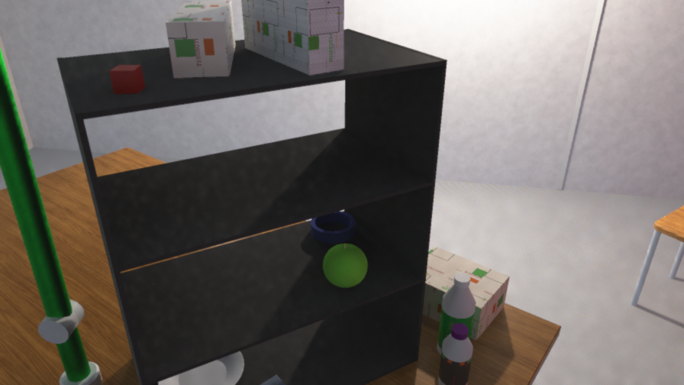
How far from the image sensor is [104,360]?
1.029 meters

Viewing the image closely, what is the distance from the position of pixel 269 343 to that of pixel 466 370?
0.398m

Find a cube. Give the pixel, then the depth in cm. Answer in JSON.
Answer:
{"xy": [127, 79], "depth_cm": 59.2}

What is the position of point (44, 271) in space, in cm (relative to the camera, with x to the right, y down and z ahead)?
(-47.7, 12.7, 82.4)

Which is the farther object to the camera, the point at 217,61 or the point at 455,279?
the point at 455,279

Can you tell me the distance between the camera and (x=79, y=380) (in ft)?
3.078

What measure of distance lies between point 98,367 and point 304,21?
76.0 centimetres

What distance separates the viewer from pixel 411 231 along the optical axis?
0.934 m

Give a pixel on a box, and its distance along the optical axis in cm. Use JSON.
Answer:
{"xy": [201, 39], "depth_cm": 64.4}

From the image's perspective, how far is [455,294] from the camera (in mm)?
979

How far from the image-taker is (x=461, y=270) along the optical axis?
1.158 m

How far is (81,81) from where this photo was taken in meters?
0.648

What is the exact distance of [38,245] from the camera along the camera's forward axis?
0.802 meters

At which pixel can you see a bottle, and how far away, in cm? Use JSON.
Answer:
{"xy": [456, 308], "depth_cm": 97.6}

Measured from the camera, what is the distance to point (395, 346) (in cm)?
105.7

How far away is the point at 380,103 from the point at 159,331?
21.05 inches

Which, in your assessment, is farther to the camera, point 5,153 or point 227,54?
point 5,153

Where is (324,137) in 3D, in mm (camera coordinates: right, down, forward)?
(-35, -108, 1015)

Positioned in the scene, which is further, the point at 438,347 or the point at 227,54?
the point at 438,347

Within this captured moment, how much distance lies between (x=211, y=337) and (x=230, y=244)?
0.858ft
